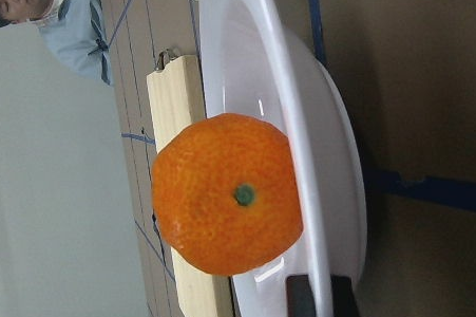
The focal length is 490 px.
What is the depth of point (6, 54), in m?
2.066
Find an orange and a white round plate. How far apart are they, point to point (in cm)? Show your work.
Orange: pixel (227, 209), depth ≈ 16.3 cm
White round plate: pixel (262, 74), depth ≈ 23.8 cm
Offset across the image ≈ 5.4 cm
Depth offset = 23.8 − 16.3 = 7.5 cm
Straight-line distance = √(offset across the image² + depth offset²) = √(5.4² + 7.5²) = 9.2 cm
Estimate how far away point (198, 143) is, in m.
0.171
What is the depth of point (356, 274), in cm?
16.8
